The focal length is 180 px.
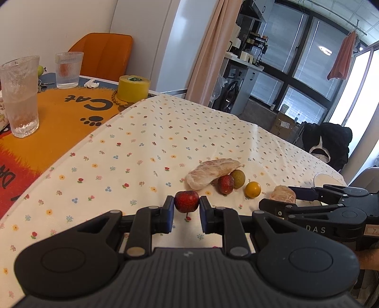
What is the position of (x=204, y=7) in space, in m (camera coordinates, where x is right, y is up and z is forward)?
(0.096, 0.885, 0.745)

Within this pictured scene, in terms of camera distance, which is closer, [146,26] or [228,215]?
[228,215]

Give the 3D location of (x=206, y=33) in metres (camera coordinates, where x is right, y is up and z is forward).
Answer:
(0.116, 0.800, 0.923)

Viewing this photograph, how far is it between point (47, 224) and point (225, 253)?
0.555 ft

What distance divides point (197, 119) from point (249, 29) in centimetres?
271.9

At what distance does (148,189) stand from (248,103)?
109.50 inches

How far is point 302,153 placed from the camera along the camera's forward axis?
0.474 m

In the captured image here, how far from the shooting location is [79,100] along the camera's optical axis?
0.341 m

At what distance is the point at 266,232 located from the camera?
0.071 metres

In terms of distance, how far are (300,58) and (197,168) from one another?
111.61 inches

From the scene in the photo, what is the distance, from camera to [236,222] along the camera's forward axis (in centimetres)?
8.7

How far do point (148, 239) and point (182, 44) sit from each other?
3.321 feet

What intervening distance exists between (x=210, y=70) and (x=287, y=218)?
1.164m

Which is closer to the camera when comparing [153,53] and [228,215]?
[228,215]

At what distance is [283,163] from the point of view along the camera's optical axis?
0.366 meters

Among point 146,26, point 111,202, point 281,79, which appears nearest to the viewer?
point 111,202

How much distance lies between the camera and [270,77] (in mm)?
2358

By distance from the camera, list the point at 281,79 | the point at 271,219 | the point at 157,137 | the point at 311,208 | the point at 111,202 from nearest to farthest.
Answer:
1. the point at 271,219
2. the point at 311,208
3. the point at 111,202
4. the point at 157,137
5. the point at 281,79

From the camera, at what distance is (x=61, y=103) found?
12.17 inches

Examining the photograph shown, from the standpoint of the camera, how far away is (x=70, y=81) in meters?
0.378

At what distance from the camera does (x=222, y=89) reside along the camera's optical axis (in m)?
1.543

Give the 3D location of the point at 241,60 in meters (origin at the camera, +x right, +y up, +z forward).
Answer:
(0.558, 1.018, 1.557)

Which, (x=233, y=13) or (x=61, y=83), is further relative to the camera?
(x=233, y=13)
